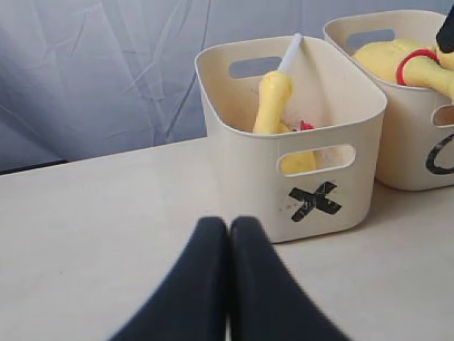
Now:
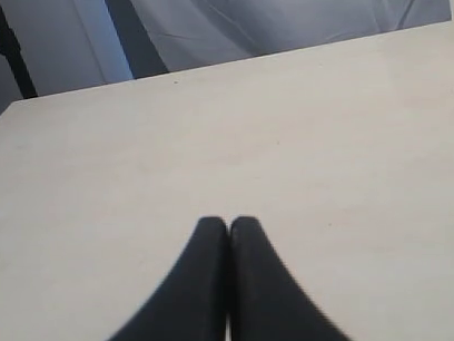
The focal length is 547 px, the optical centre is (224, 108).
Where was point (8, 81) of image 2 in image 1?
out of view
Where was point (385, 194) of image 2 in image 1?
hidden
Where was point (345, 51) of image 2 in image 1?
[122, 165]
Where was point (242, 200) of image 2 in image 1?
[24, 340]
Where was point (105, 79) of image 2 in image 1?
out of view
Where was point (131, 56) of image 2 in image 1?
out of view
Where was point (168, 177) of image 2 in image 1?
out of view
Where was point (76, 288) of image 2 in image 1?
out of view
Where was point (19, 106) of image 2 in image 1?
out of view
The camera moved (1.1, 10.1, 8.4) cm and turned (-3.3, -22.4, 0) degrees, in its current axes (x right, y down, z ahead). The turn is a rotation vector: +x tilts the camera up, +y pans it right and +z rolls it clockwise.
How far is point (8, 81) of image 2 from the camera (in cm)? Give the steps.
In image 1: out of view, so can't triangulate
Depth by eye ≈ 117.0 cm
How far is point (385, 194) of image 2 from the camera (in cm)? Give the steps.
In image 1: hidden, so can't triangulate
Depth by eye ≈ 41.6 cm
